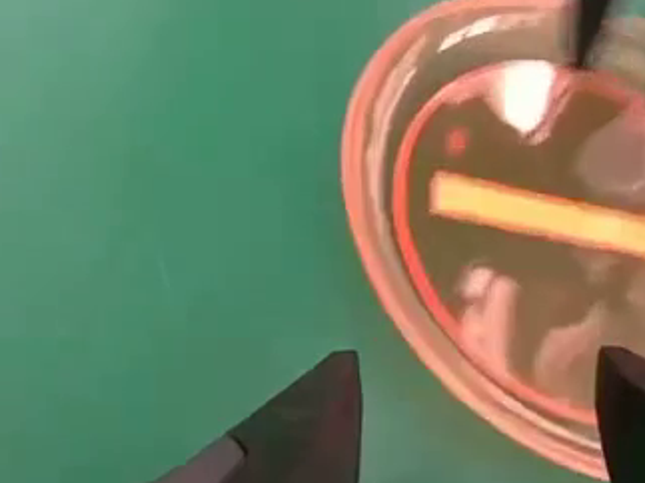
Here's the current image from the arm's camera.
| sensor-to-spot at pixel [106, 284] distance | 15.1 cm |
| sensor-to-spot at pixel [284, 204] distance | 17.3 cm |
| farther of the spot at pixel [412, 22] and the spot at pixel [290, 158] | The spot at pixel [412, 22] |
